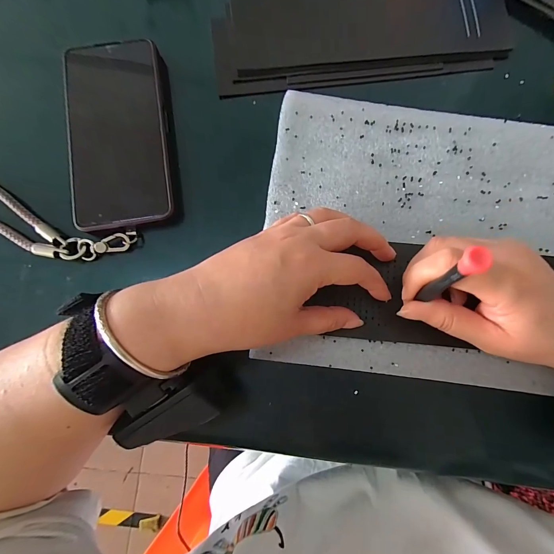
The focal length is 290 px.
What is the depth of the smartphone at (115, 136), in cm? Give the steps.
Opposite edges: (109, 42), (127, 229)
Physical span across the line of sight ≈ 15.8 cm
Apparent span = sqrt((127 - 109)^2 + (229 - 42)^2) = 188 px
Depth = focal length * physical span / apparent span = 290 * 15.8 / 188 = 24.4 cm
